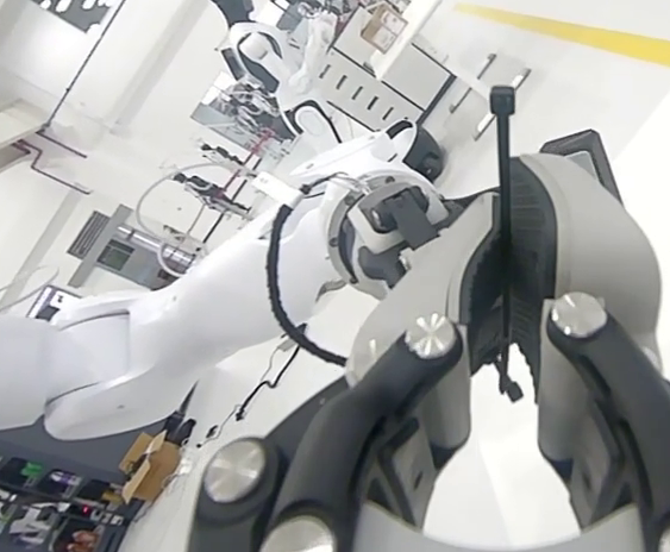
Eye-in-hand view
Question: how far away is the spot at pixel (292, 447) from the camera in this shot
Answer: Approximately 0.09 metres.

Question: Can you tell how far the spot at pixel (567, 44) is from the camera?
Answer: Approximately 2.27 metres.

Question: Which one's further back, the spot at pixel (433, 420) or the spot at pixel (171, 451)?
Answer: The spot at pixel (171, 451).

